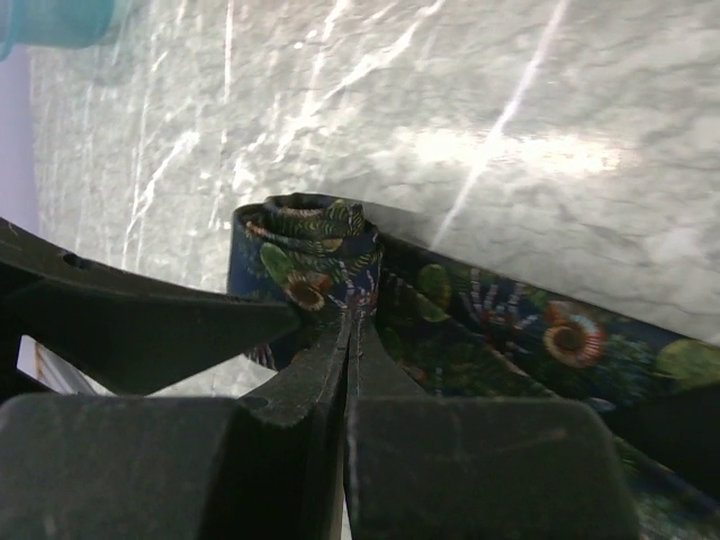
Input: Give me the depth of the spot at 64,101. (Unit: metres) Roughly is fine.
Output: 0.50 meters
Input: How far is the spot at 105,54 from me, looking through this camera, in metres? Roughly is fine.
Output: 0.40 meters
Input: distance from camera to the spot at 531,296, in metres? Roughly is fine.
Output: 0.15 meters
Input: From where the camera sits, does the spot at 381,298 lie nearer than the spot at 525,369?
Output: no
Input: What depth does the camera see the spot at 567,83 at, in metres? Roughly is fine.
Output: 0.14 meters
